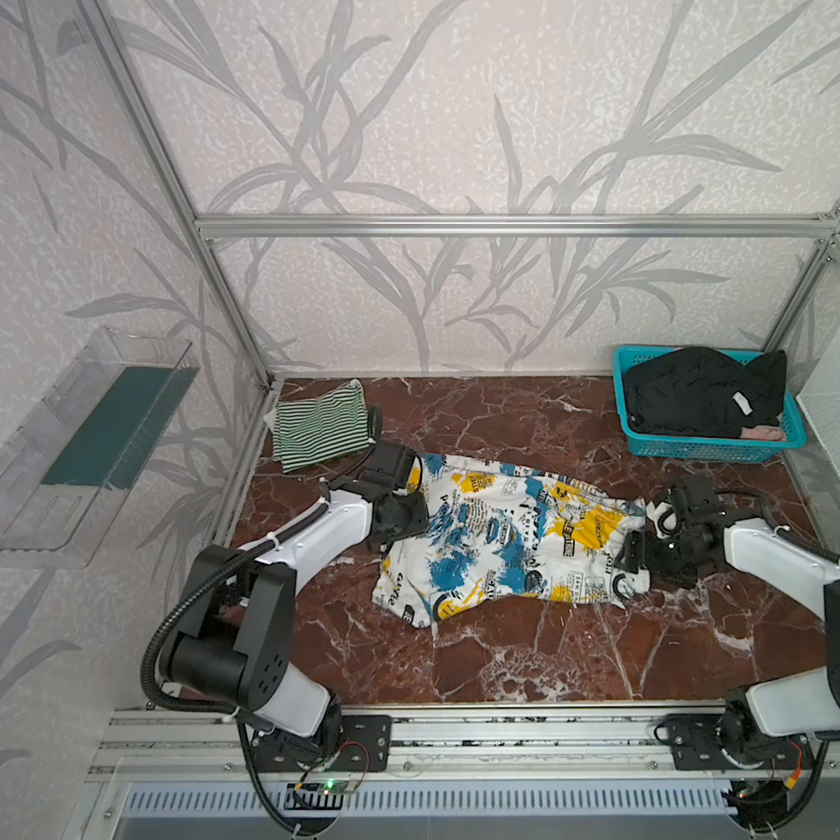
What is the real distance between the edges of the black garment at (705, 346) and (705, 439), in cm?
23.7
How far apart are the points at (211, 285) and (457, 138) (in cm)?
57.4
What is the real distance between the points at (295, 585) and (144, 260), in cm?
69.5
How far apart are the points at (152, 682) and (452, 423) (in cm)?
78.5
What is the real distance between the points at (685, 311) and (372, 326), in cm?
71.0
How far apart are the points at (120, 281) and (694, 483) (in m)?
0.933
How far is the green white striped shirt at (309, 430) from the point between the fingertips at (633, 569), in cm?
71.2
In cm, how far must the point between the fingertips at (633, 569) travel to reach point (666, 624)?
10.1
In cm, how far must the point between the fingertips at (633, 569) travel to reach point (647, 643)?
12.1
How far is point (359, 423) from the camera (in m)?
1.110
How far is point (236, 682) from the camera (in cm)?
44.1
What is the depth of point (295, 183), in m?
0.925
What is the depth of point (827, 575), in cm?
49.7
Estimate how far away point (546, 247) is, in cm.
103.0
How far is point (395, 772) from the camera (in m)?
0.738
